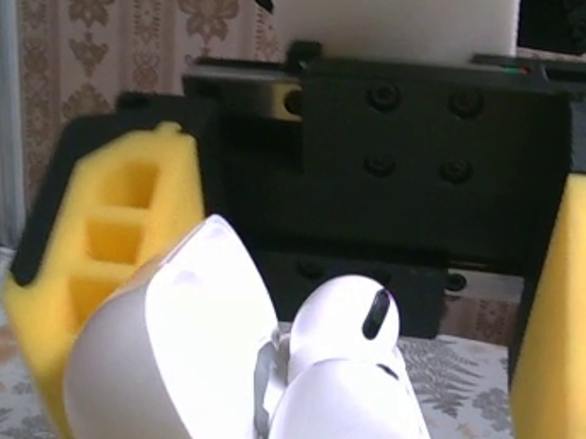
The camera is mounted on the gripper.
Operator: Measure the straight-line distance from the surface at 208,194 to the surface at 489,148. [inches] Digits only.
Robot: 2.2
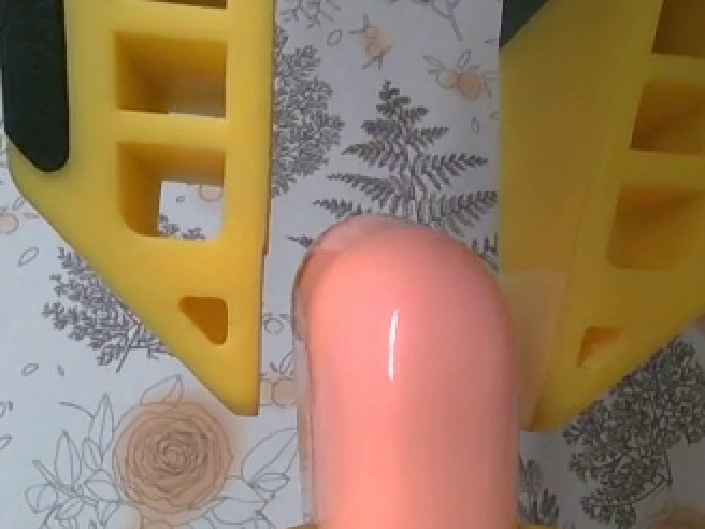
Operator: Measure the straight-line distance from the surface at 344,360 to the surface at 123,448. [inches] Digits only.
Robot: 8.9
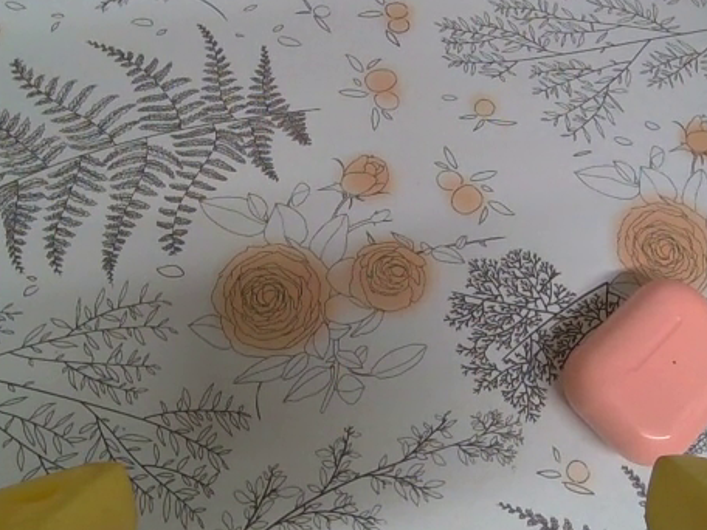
Operator: Measure the straight-line distance from the surface at 250,428 to the surface at 575,304. [inches] Digits only.
Robot: 4.7
